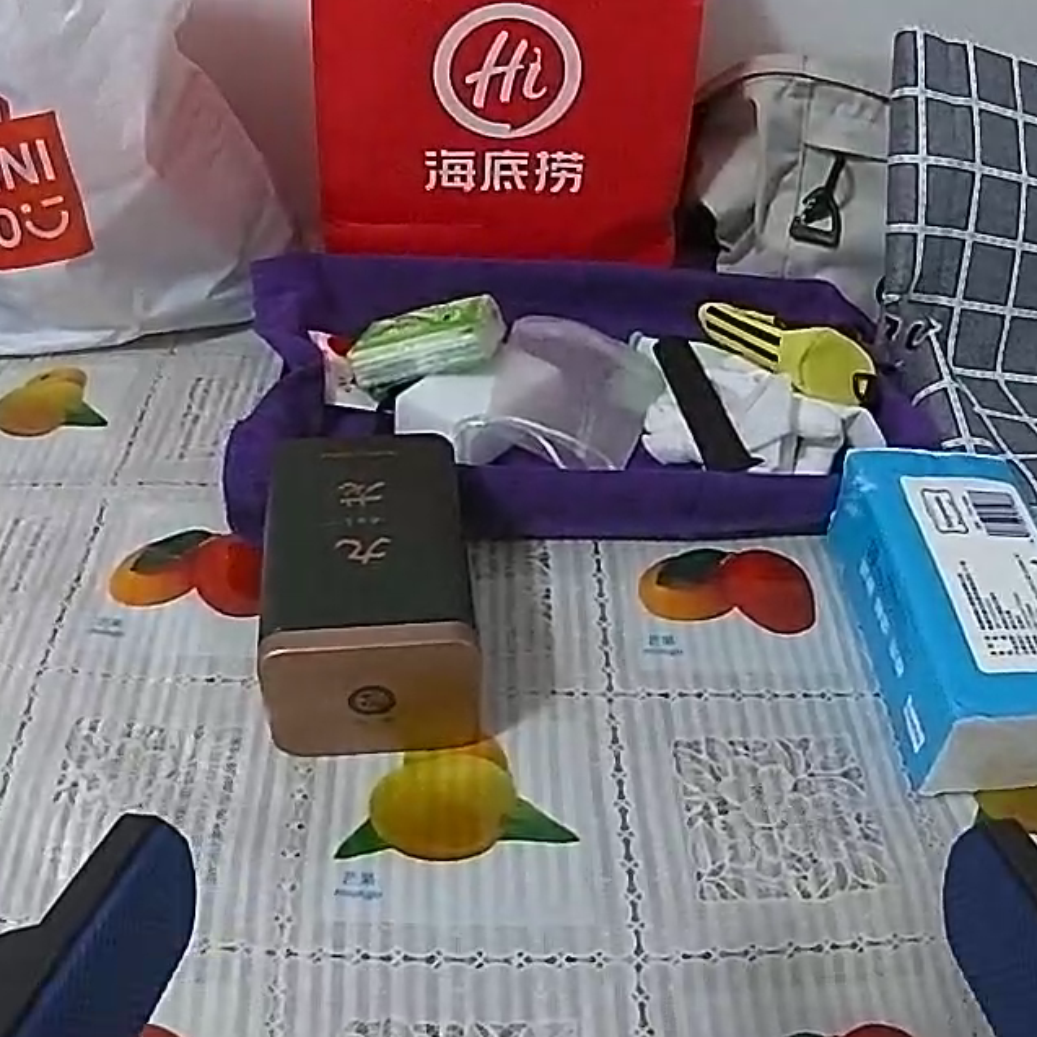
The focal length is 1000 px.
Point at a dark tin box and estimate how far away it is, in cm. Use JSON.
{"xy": [367, 591], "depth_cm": 35.9}
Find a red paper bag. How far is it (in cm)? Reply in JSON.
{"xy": [510, 77], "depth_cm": 53.7}
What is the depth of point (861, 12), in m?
0.638
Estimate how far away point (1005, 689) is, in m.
0.358
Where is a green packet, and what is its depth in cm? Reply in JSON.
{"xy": [425, 337], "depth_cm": 50.3}
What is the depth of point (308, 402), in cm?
49.4
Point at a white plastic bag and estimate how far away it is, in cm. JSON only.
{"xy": [30, 103], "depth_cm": 42.1}
